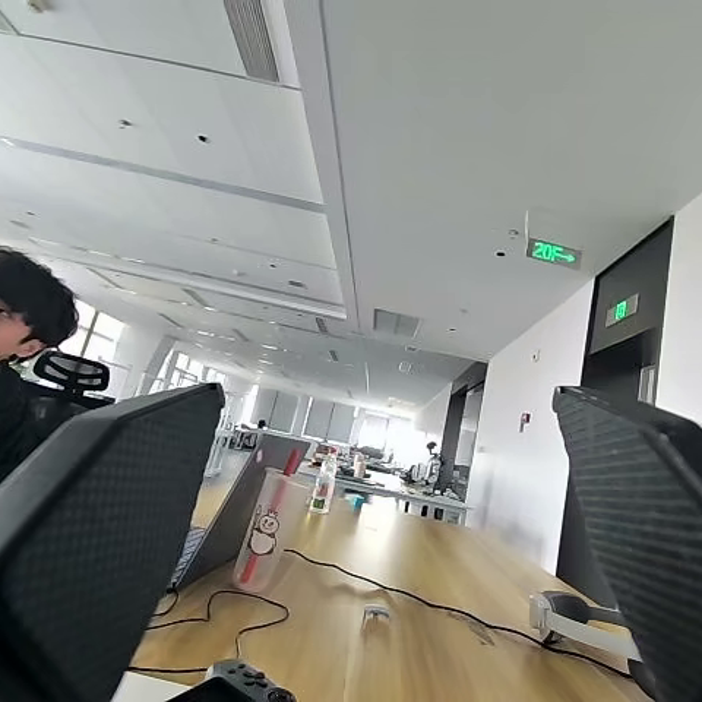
**Question:** width check, the cup vs 5 inches: is it wider
(A) No
(B) Yes
**Answer:** A

